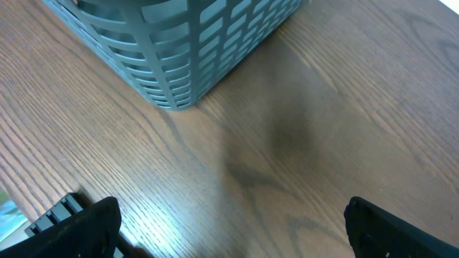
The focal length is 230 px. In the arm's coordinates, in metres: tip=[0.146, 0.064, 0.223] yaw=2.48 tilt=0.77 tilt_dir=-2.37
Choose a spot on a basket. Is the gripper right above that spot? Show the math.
Basket: pixel (171, 43)
Spot straight below the gripper: (207, 205)
Gap right in the picture ≈ -0.036 m
Gap up in the picture ≈ 0.106 m
Picture right, in the arm's axes = (cos(yaw), sin(yaw)) = (cos(2.48), sin(2.48)) = (-0.789, 0.614)
Picture up, in the arm's axes = (-sin(yaw), cos(yaw)) = (-0.614, -0.789)
Move = gap right * picture right + gap up * picture up = -0.036 * (-0.789, 0.614) + 0.106 * (-0.614, -0.789) = (-0.037, -0.106) m
Goal = tip + move = (0.146, 0.064) + (-0.037, -0.106) = (0.109, -0.042) m
Length of the move = sqrt((-0.037)^2 + (-0.106)^2) = 0.112 m
Lined up (within 0.02 m)? 0.112 >= 0.02, so no
